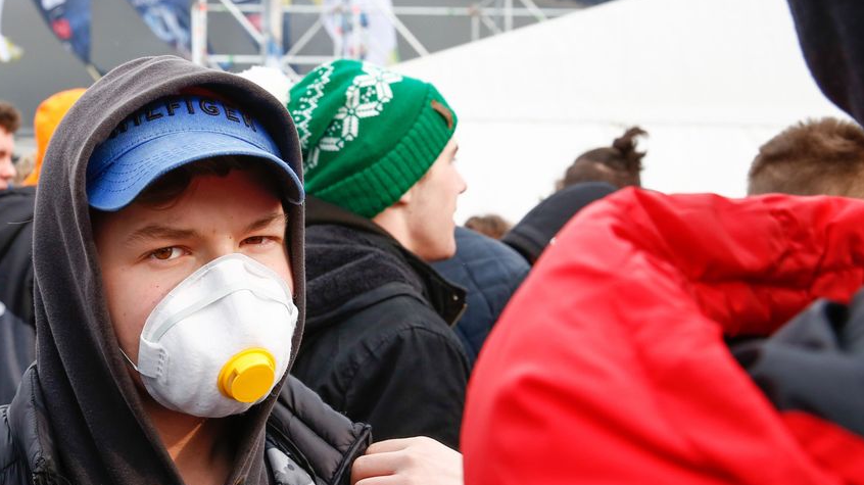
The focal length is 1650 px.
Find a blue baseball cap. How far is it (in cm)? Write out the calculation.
Location: (177, 146)
Opposite edges: (91, 162), (269, 134)
Size in pixels = √((269 - 91)² + (162 - 134)²) = 180 px
Physical size ≈ 17.4 cm
Depth = focal length · physical size / size in pixels = 1650 · 17.4 / 180 = 159.5 cm
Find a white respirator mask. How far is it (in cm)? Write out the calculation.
Location: (219, 339)
Opposite edges: (159, 402), (278, 276)
Size in pixels = √((278 - 159)² + (402 - 276)²) = 173 px
Physical size ≈ 16.5 cm
Depth = focal length · physical size / size in pixels = 1650 · 16.5 / 173 = 157.4 cm
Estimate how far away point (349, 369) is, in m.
2.063
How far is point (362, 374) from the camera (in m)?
2.054
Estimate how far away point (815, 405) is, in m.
1.040
